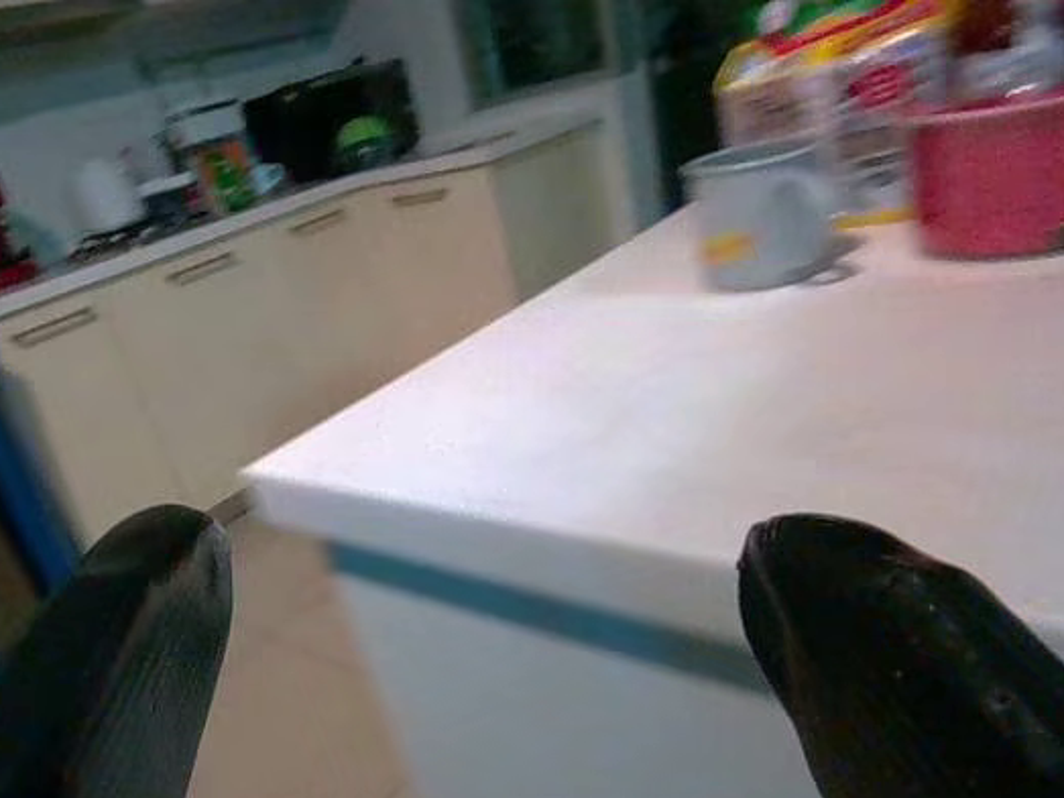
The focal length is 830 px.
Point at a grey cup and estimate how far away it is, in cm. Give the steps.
Position in the image: (765, 210)
Opposite edges: (697, 225), (832, 206)
Apparent span = sqrt((832 - 697)**2 + (225 - 206)**2) = 136 px
Physical span ~ 7.6 cm
Depth = focal length * physical span / apparent span = 830 * 7.6 / 136 = 46.4 cm
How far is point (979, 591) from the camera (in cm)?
7.2
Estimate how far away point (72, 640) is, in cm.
6.7
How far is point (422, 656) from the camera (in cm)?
43.4
